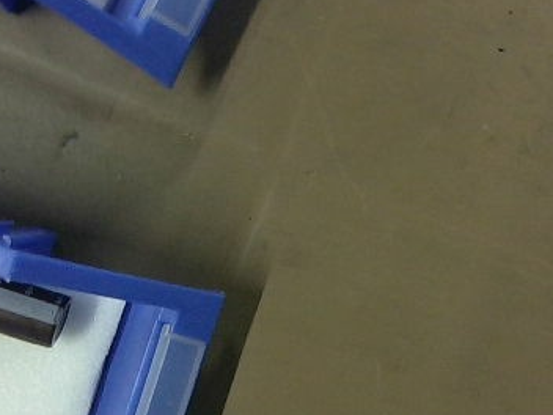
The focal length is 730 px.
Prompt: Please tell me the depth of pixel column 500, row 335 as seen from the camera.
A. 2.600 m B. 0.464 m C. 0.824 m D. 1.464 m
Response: B. 0.464 m

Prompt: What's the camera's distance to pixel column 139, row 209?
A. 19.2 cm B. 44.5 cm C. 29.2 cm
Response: B. 44.5 cm

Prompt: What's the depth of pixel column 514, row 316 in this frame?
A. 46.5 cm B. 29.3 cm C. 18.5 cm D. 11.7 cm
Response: A. 46.5 cm

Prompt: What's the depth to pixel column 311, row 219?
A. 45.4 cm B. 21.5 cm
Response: A. 45.4 cm

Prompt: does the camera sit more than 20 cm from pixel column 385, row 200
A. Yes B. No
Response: A. Yes

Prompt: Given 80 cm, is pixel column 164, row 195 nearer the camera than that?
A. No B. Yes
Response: B. Yes

